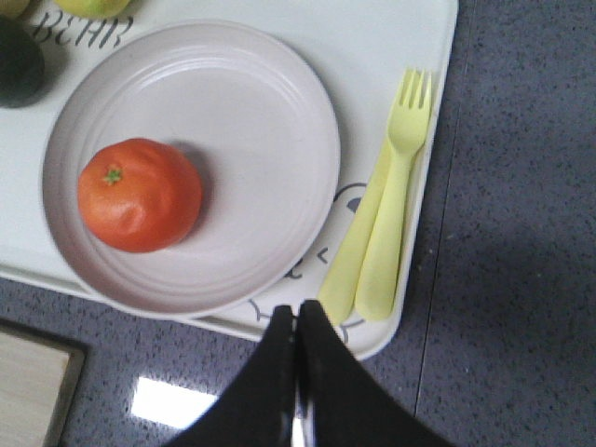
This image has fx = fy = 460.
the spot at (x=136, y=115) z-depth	13.2 inches
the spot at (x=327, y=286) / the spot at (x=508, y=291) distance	4.2 inches
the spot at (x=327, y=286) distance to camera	11.0 inches
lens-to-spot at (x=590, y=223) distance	10.7 inches
